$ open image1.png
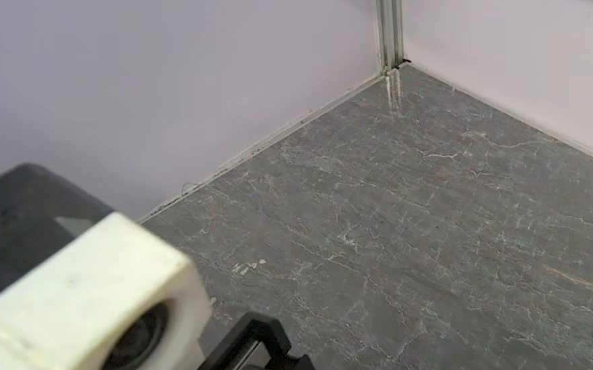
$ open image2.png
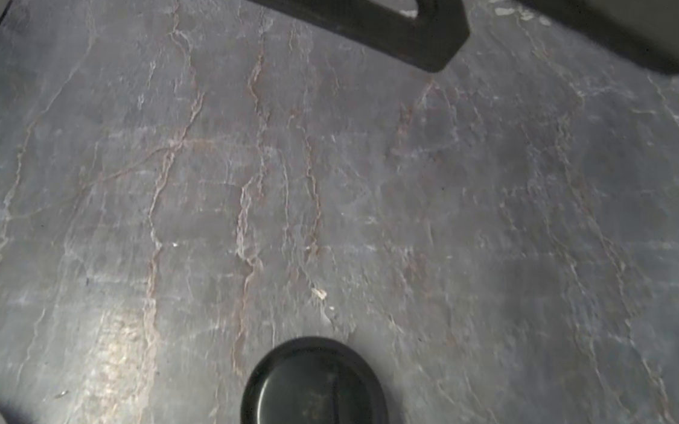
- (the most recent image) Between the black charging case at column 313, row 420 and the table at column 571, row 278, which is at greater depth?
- the table
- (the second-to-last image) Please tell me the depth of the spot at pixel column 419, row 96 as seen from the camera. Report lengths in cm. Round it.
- 71 cm
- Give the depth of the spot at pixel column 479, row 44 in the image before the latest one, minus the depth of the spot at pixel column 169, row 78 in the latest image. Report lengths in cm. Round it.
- 45 cm
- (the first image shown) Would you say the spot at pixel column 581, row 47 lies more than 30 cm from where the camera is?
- yes
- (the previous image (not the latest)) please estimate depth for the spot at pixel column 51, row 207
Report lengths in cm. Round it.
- 11 cm
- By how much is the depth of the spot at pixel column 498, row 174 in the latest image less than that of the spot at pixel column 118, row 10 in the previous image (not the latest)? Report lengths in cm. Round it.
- 37 cm
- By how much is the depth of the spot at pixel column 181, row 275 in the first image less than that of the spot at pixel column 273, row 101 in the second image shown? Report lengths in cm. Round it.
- 11 cm
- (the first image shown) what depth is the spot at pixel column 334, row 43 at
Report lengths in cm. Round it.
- 75 cm
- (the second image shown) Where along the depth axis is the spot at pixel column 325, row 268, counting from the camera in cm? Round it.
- 17 cm
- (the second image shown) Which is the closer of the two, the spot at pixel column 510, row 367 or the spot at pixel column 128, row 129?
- the spot at pixel column 510, row 367
